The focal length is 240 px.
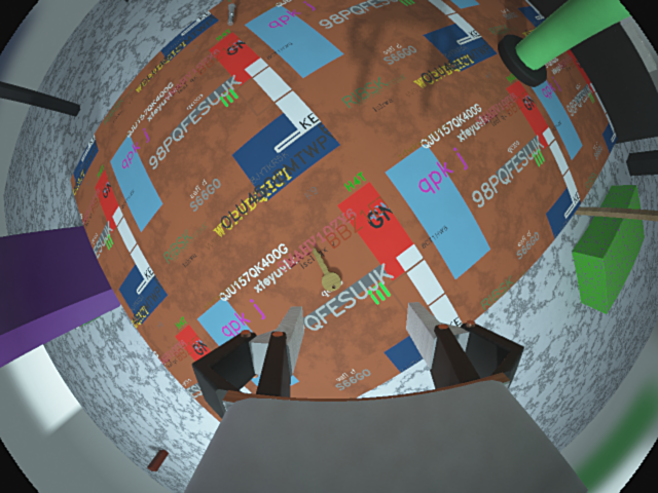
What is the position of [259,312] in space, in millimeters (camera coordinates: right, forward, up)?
(-81, 261, -77)

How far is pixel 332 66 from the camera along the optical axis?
218mm

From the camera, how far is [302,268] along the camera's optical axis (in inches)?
9.88

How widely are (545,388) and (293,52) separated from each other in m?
2.367

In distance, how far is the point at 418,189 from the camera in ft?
0.766

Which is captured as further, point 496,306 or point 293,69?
point 496,306

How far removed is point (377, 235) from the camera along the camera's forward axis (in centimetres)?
24.2

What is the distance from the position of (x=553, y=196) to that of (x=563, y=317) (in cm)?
156.6

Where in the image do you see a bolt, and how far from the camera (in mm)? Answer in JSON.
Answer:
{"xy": [231, 13], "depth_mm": 198}

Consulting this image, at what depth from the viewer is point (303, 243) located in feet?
0.811

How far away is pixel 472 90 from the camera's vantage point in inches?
8.33

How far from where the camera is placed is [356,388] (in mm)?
270

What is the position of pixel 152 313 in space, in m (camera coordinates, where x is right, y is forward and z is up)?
(-0.261, 0.273, -0.100)

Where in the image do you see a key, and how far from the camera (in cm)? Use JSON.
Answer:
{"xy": [328, 275], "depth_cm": 24.7}

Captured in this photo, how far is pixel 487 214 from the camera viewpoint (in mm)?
232

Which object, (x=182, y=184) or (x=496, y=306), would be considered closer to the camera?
(x=182, y=184)

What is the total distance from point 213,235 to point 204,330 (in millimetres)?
128

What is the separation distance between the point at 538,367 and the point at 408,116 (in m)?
1.863

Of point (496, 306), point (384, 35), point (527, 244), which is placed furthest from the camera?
point (496, 306)
